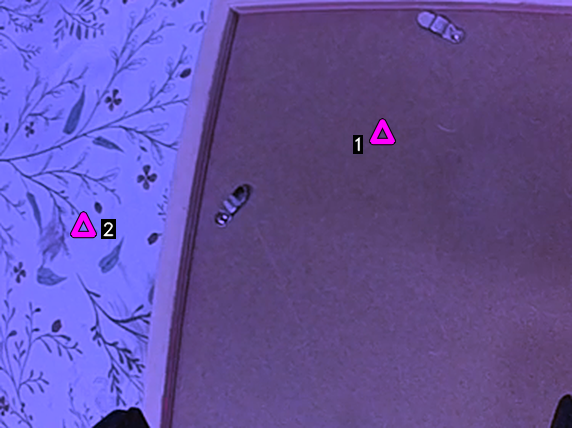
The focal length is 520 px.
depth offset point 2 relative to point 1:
87 mm.
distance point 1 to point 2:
197 mm.
